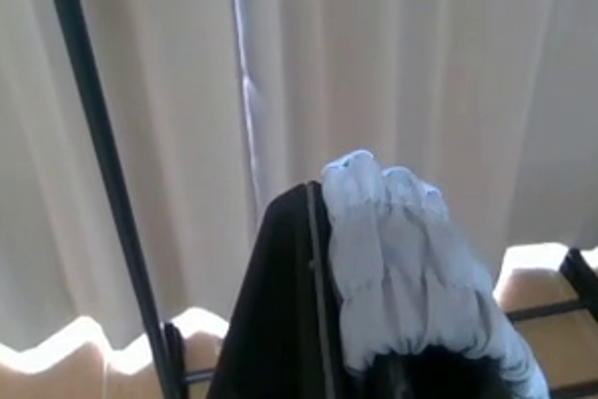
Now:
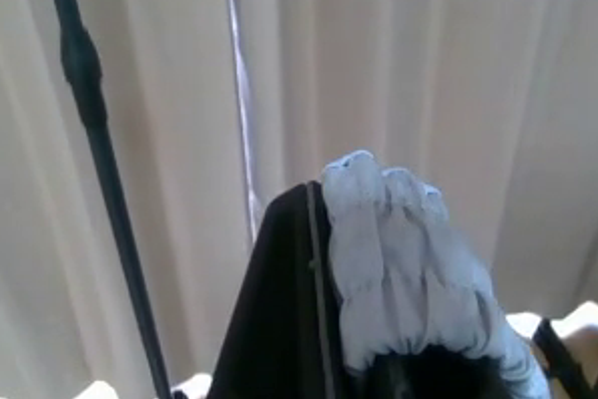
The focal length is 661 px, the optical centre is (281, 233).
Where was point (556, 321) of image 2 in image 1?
[586, 251]
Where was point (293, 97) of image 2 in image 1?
out of view
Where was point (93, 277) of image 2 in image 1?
[68, 178]
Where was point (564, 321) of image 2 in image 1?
[595, 252]
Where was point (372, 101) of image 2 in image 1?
out of view
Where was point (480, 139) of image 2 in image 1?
[507, 14]
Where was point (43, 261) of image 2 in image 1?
[12, 161]
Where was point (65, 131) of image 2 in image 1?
out of view
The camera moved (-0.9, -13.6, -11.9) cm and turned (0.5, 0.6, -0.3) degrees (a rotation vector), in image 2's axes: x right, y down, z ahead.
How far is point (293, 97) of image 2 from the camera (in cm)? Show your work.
Same point in image 1: out of view, so can't triangulate
Depth ≈ 90.3 cm
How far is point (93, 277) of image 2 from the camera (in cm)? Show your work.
Same point in image 1: (68, 178)
Lens distortion: small
Corrected for the turn = (68, 178) rotated by (-0.5, -0.6, 0.3) degrees = (61, 182)
Shift in y = 182 − 277 = -95 px
Pixels from centre = 182 − 233 = -51 px
Depth = (focal length × move down − pixels from centre × move ahead) ÷ shift = (661 × (-13.6) − (-51) × (-11.9)) ÷ (-95) = (-8989.6 − 606.9) ÷ (-95) = -9596.5 ÷ (-95) = 101.0 cm
